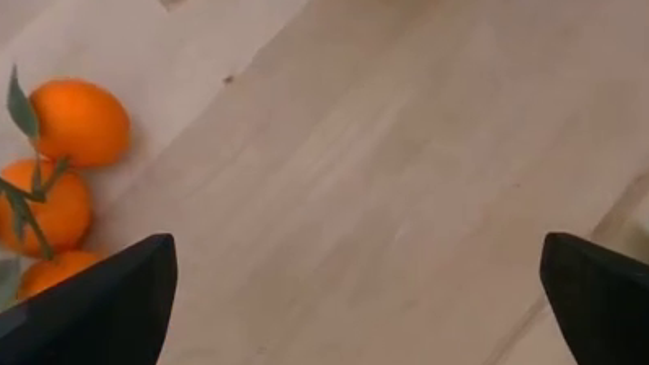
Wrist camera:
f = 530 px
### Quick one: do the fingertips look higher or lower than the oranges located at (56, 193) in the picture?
The fingertips are lower in the picture.

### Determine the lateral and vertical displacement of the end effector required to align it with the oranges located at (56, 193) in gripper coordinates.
It's 0.116 m to the left and 0.030 m down.

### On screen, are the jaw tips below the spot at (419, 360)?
No.

